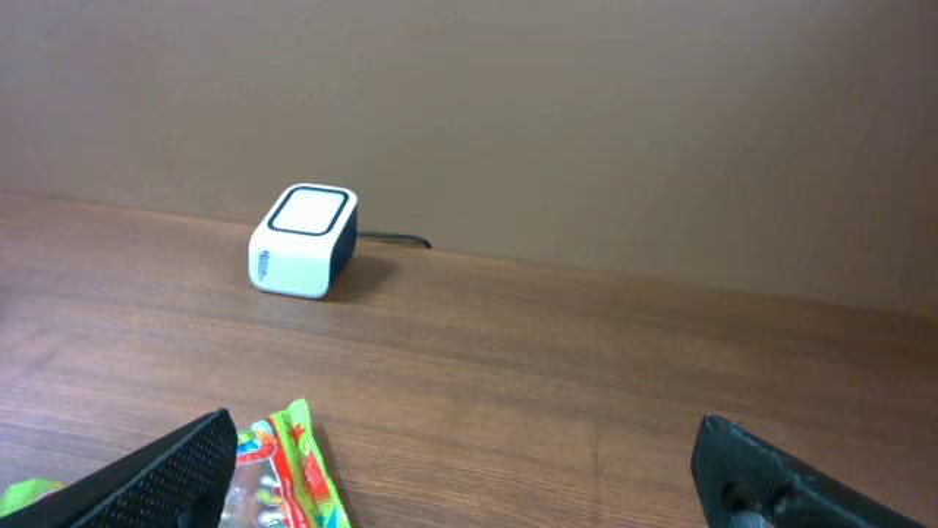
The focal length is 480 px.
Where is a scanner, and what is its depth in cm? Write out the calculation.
Location: (304, 242)
Opposite edges: (254, 232), (355, 247)
Size in pixels = sqrt((355 - 254)^2 + (247 - 232)^2) = 102 px
True size: about 10.8 cm
Depth = focal length * true size / size in pixels = 480 * 10.8 / 102 = 50.8 cm
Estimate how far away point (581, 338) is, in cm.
47.8
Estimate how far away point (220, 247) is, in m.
0.59
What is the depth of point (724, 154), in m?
0.53
